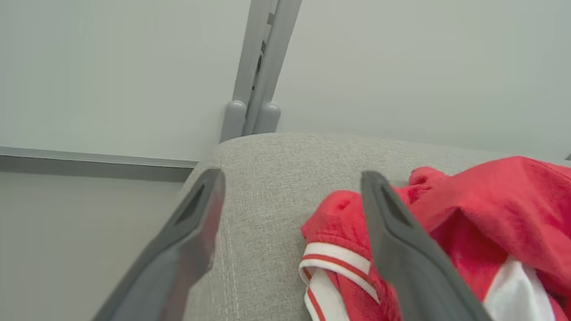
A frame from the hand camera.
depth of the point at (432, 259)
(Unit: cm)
Along the camera's viewing axis, the point at (432, 259) is 7.5 centimeters out.

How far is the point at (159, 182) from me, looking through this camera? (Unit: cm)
In camera coordinates, the point at (159, 182) has a depth of 74.0 centimeters.

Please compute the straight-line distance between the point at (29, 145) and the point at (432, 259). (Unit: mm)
The real-world distance between the point at (29, 145) and the point at (432, 259) is approximately 726 millimeters.

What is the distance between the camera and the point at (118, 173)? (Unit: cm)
From where the picture was taken, the point at (118, 173) is about 72.6 centimeters away.

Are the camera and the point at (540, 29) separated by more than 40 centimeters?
yes

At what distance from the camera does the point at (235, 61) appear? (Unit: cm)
The point at (235, 61) sits 59.3 centimeters from the camera.

